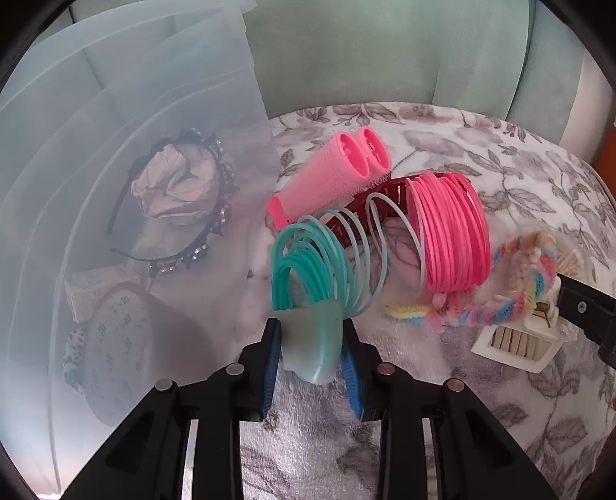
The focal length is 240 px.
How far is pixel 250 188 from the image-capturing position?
0.594ft

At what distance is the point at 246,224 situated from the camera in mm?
174

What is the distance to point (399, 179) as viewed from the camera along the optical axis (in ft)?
0.43

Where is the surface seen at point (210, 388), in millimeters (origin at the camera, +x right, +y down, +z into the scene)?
(-33, 42, 67)

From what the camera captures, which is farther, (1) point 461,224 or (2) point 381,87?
(2) point 381,87

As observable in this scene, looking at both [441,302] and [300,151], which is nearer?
[441,302]

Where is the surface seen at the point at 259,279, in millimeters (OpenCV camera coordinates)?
(-32, 10, 155)

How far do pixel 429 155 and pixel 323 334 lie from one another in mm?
191

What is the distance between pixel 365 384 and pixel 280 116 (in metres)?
0.31

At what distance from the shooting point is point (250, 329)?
13.8 centimetres

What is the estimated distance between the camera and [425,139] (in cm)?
19.3

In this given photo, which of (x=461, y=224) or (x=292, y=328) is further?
(x=292, y=328)

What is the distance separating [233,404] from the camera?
63 millimetres

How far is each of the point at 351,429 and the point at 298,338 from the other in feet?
0.19

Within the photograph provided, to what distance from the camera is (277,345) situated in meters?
0.10

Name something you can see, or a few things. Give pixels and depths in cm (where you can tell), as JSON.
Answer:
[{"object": "plastic spring toy", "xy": [312, 265], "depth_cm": 10.3}, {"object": "translucent container", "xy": [116, 154]}, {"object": "black headband", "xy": [220, 194], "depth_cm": 17.3}]

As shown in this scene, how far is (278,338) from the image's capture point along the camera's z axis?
4.11 inches
